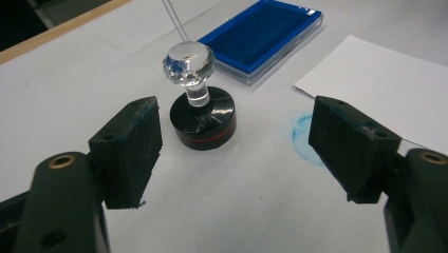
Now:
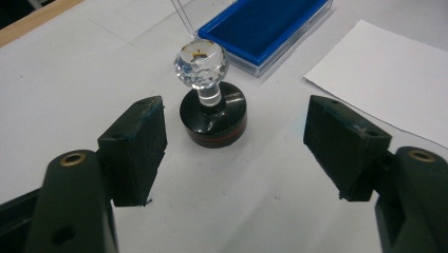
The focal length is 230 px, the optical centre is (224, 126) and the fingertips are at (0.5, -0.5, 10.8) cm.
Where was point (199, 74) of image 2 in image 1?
[186, 73]
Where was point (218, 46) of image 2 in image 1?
[204, 47]
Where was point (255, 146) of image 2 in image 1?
[243, 148]
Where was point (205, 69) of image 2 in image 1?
[192, 68]
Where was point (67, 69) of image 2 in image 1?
[69, 78]
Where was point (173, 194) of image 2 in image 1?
[159, 195]
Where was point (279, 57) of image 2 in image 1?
[270, 68]
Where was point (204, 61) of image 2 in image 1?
[191, 60]
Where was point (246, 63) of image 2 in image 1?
[238, 72]
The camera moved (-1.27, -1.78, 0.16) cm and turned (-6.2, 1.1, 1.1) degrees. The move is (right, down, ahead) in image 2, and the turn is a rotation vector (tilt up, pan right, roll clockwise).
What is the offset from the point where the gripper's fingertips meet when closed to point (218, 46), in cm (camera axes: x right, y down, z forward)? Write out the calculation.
Same point in image 1: (204, 47)
Lens distortion: small
With the camera's turn undone = (204, 47) rotated by (6.2, -1.1, -1.1) degrees = (197, 18)
Disparity in y = 18 - 46 = -28 px
Pixels from centre = 18 - 126 = -108 px
Depth = (focal length × move down - pixels from centre × move ahead) / disparity = (230 × (-1.78) - (-108) × 0.16) / (-28) = (-409.4 - (-17.28)) / (-28) = -392.12 / (-28) = 14.0 cm
Right of the camera = (x - centre x) × depth / focal length = (218 - 224) × 14.0 / 230 = -0.4 cm
Down from the camera = (y - centre y) × depth / focal length = (46 - 126) × 14.0 / 230 = -4.9 cm
From the fingertips = (right, down, depth) - fingertips = (-0.4, -4.9, 14.0) - (0.5, -0.5, 10.8) = (-0.9, -4.4, 3.2) cm
If I closed now, would that point be between the fingertips? no
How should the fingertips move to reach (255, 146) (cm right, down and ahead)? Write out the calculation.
Same point in image 1: (243, 148)
Lens distortion: small
With the camera's turn undone = (243, 148) rotated by (6.2, -1.1, -1.1) degrees = (239, 123)
Disparity in y = 123 - 146 = -23 px
Pixels from centre = 123 - 126 = -3 px
Depth = (focal length × move down - pixels from centre × move ahead) / disparity = (230 × (-1.78) - (-3) × 0.16) / (-23) = (-409.4 - (-0.48)) / (-23) = -408.92 / (-23) = 17.8 cm
Right of the camera = (x - centre x) × depth / focal length = (255 - 224) × 17.8 / 230 = 2.4 cm
Down from the camera = (y - centre y) × depth / focal length = (146 - 126) × 17.8 / 230 = 1.5 cm
From the fingertips = (right, down, depth) - fingertips = (2.4, 1.5, 17.8) - (0.5, -0.5, 10.8) = (1.9, 2.0, 7.0) cm
If I closed now, would that point be between the fingertips? no
